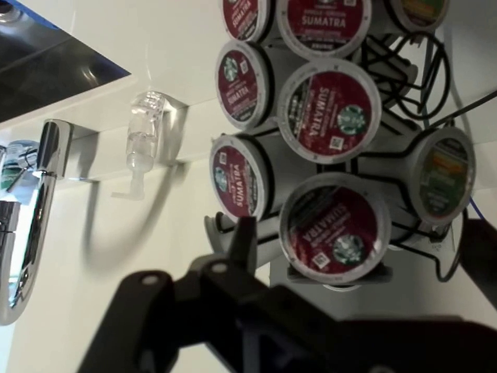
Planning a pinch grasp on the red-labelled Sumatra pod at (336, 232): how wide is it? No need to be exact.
Around 5cm across.
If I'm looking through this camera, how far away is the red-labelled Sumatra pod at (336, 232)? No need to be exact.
17cm or so.
